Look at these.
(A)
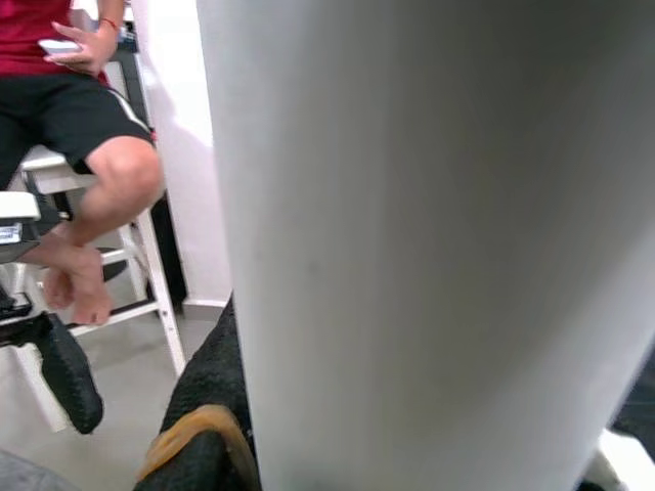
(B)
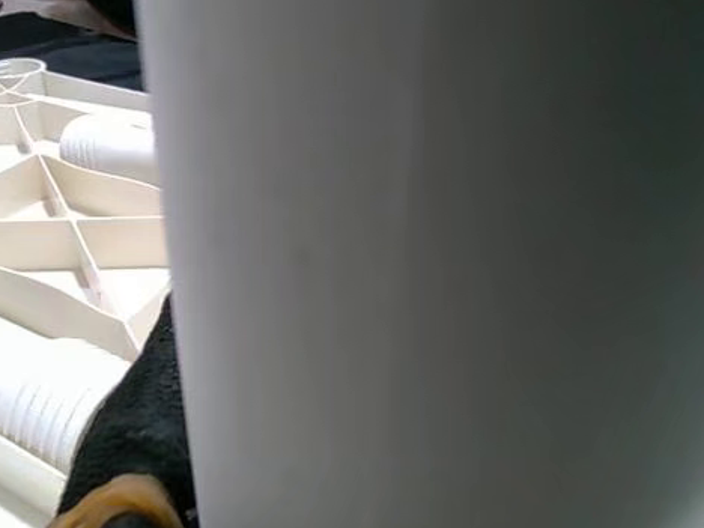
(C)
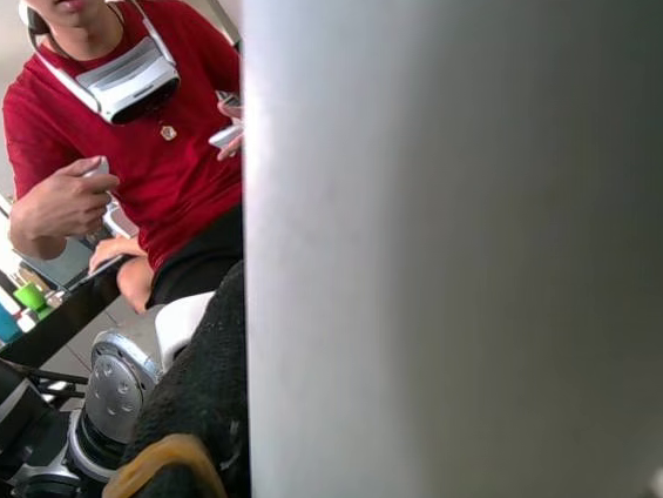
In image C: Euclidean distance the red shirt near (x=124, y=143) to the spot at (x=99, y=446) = 0.816 metres
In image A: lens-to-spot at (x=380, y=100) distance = 0.031 metres
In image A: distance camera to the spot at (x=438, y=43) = 0.029 metres
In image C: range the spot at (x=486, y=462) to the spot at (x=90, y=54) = 1.060 metres
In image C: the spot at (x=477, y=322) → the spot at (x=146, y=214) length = 1.030 metres
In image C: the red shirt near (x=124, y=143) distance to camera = 0.957 metres
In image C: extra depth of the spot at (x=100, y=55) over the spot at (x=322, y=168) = 0.877 metres
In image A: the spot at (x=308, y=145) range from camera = 0.034 metres
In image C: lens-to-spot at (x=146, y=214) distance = 0.987 metres
